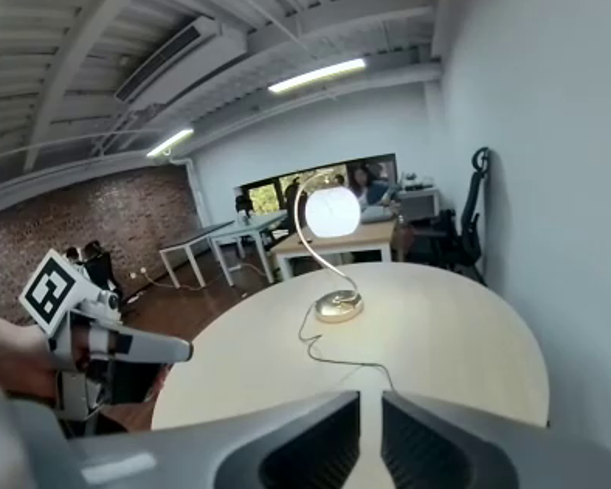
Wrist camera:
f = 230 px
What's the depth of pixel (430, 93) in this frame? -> The depth is 110 inches.
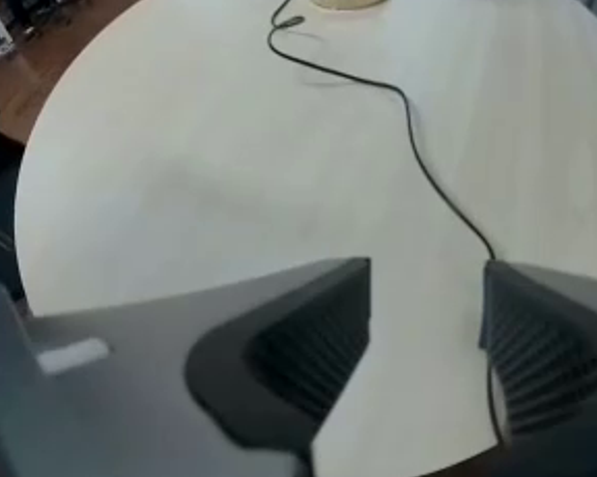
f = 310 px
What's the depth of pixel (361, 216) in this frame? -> The depth is 11 inches.
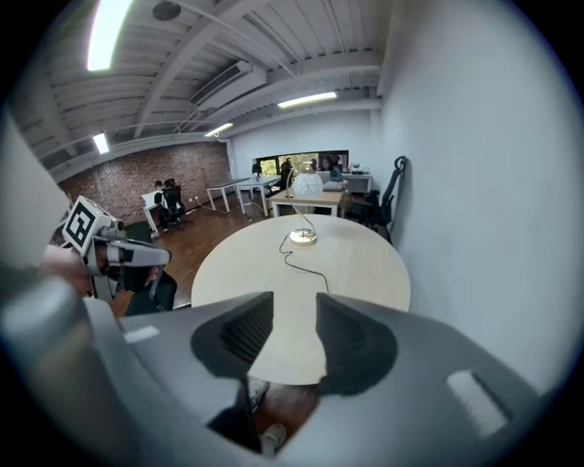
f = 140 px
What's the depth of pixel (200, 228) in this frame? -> The depth is 112 inches.
